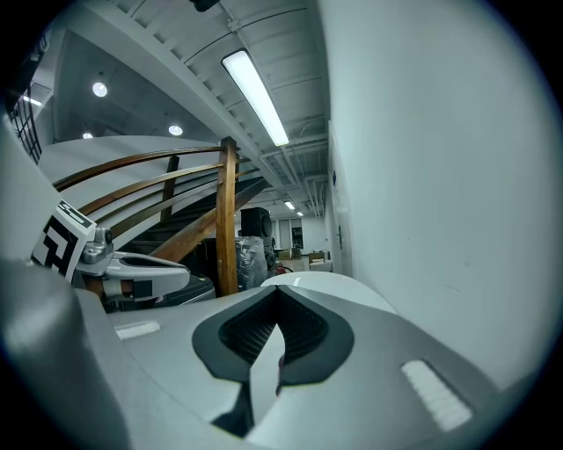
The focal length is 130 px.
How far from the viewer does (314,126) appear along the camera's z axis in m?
1.536

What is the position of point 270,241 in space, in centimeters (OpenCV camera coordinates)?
(-24.6, 39.6, 285.1)

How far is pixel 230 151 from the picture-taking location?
54.49 inches

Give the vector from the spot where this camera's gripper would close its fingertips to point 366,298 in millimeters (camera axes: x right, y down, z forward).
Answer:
(356, 258, 343)

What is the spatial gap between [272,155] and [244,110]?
2.437 feet

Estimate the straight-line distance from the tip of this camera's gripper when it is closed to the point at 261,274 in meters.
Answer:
1.916

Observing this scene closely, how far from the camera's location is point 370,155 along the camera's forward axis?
461mm

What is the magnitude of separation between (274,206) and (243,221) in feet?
4.305

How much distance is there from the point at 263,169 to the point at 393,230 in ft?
7.373

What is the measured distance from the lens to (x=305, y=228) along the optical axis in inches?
166.00

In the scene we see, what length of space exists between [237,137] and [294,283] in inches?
66.65

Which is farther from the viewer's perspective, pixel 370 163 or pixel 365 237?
pixel 365 237

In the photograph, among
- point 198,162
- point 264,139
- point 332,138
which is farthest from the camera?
point 198,162

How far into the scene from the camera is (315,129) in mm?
1595

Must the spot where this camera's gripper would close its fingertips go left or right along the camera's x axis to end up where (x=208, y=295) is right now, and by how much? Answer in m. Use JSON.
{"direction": "left", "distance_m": 0.571}

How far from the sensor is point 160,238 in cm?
108.8

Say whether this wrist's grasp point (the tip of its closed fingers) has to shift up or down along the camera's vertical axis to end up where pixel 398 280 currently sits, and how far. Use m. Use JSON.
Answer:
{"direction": "down", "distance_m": 0.133}

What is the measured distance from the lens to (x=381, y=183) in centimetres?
42.0

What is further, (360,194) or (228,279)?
(228,279)

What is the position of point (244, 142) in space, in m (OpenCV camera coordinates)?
(-0.485, -1.059, 1.556)

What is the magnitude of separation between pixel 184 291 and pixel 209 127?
1.624 meters

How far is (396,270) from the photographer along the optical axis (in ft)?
1.135

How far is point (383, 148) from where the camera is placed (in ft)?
1.142

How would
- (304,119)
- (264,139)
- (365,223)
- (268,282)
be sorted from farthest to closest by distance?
(264,139) > (304,119) > (268,282) > (365,223)

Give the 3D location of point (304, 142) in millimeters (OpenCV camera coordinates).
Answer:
(320, -1122, 1669)

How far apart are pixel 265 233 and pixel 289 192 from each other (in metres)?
1.299

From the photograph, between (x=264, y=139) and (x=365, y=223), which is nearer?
(x=365, y=223)
